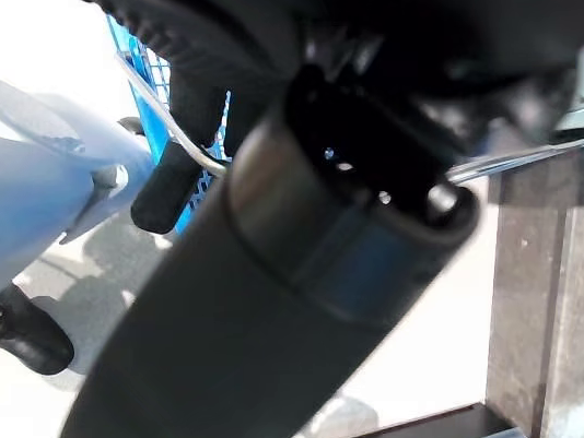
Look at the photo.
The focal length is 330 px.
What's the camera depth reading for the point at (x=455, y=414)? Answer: approx. 24.8 inches
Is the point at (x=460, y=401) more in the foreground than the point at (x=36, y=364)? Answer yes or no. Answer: no
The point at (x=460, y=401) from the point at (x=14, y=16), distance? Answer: approx. 36.9 inches
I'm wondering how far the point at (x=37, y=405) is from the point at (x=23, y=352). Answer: approx. 3.5 inches
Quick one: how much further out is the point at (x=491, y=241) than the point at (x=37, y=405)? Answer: approx. 4.9 inches
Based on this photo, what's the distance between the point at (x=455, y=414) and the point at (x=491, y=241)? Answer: approx. 14.0 inches
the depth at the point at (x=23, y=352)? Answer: approx. 17.7 inches
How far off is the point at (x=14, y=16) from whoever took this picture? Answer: approx. 16.0 inches
